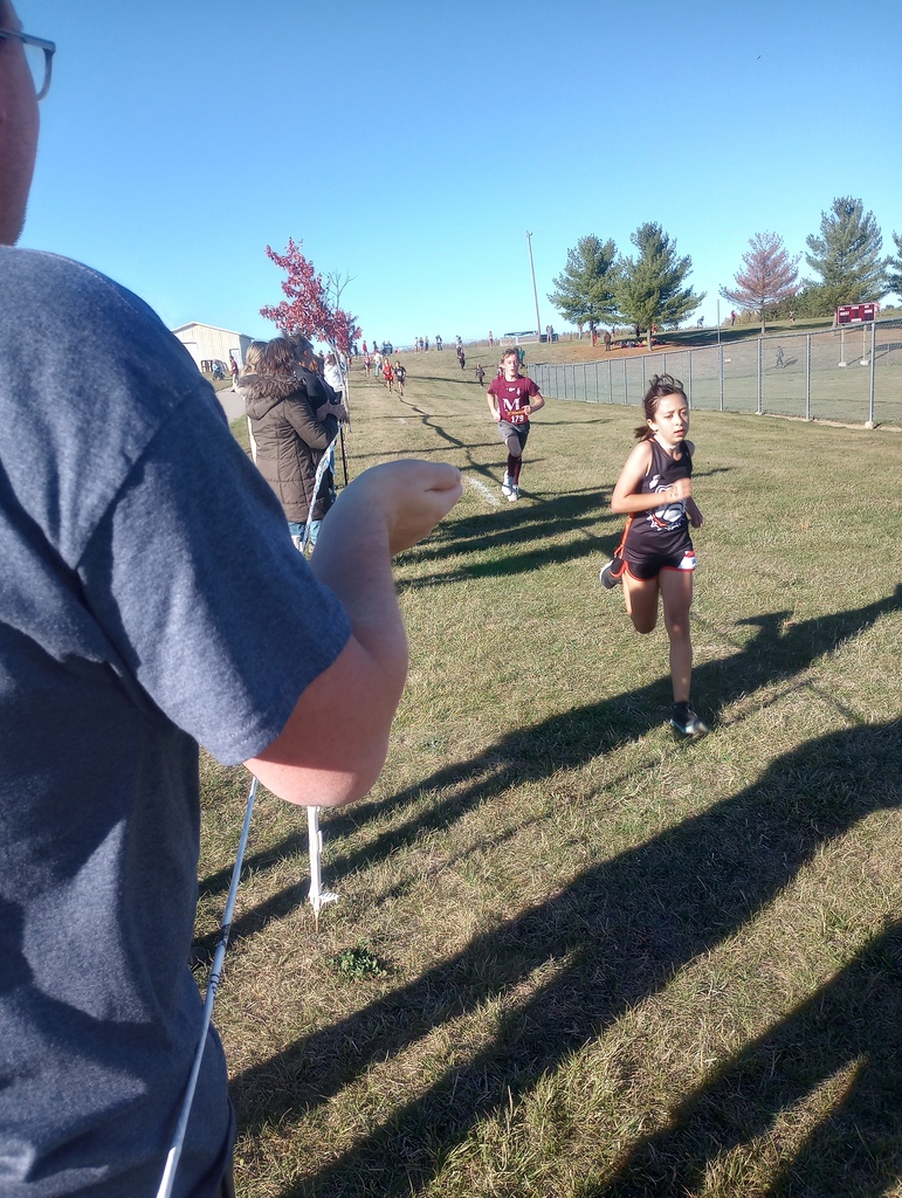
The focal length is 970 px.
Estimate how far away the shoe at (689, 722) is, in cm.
380.0
